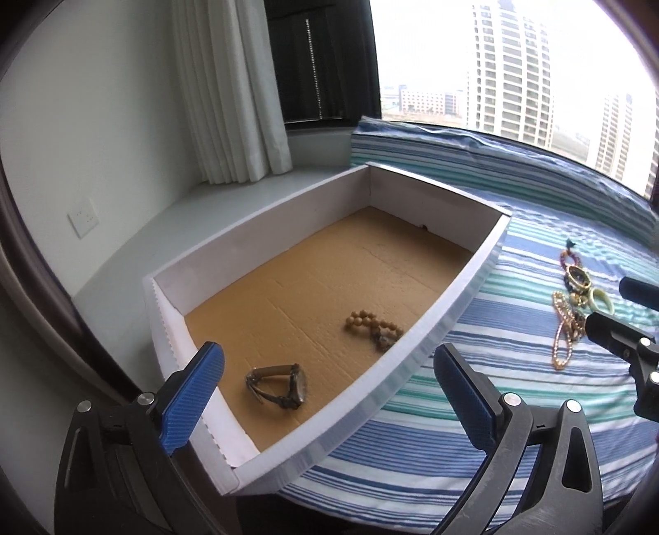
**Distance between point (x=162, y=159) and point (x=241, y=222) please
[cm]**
62.4

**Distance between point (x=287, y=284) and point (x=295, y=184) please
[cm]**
41.5

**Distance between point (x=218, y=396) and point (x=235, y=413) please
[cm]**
2.8

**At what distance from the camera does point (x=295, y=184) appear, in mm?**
705

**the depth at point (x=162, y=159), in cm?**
68.1

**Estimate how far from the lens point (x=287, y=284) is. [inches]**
15.6

